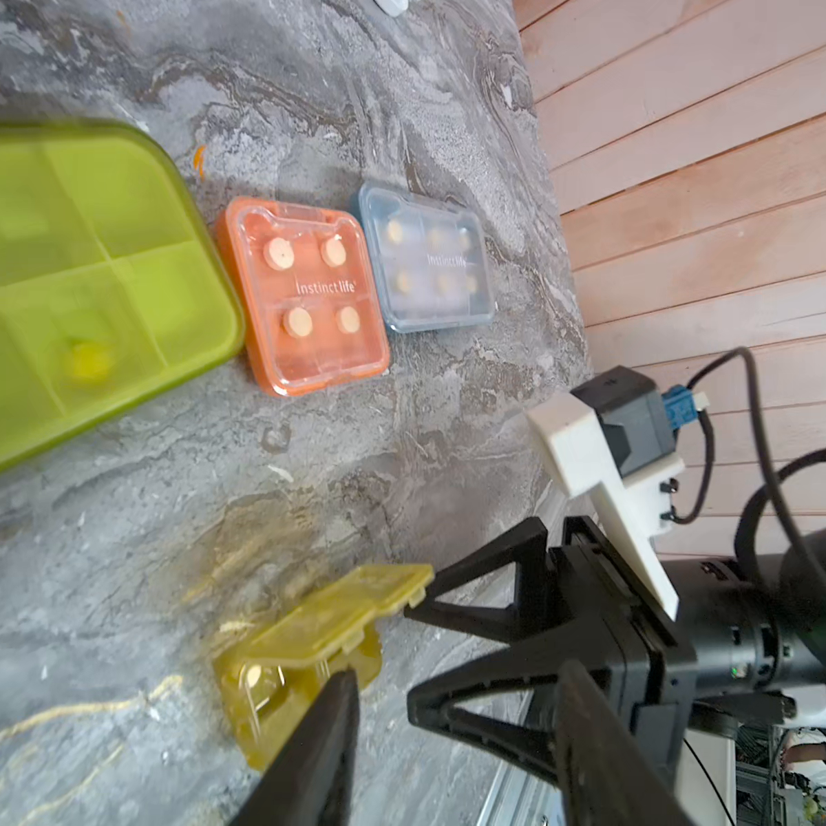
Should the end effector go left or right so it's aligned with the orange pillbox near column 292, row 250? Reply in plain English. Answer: To reach the orange pillbox near column 292, row 250, the hand has to go left.
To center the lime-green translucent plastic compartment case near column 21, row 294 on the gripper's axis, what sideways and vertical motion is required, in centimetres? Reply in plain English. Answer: Aligning the claw with the lime-green translucent plastic compartment case near column 21, row 294 in the tool frame takes 10.2 centimetres to the left and 6.4 centimetres up.
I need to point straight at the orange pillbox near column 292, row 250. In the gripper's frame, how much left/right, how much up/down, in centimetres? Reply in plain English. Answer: In the gripper's frame, pointing the fingers straight at the orange pillbox near column 292, row 250 calls for a shift of 6.3 centimetres to the left and 6.3 centimetres up.
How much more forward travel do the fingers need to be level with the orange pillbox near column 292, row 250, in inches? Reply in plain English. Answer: The approach-axis offset between the TCP and the orange pillbox near column 292, row 250 is 4.8 inches.
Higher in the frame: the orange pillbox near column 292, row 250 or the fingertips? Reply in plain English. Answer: In the frame, the orange pillbox near column 292, row 250 appears higher than the fingertips.
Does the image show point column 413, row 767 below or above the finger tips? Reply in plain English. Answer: In the image, point column 413, row 767 is below the finger tips.
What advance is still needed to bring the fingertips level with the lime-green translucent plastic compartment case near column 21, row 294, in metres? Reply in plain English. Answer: The gripper's remaining advance to be level with the lime-green translucent plastic compartment case near column 21, row 294 is 0.047 metres.
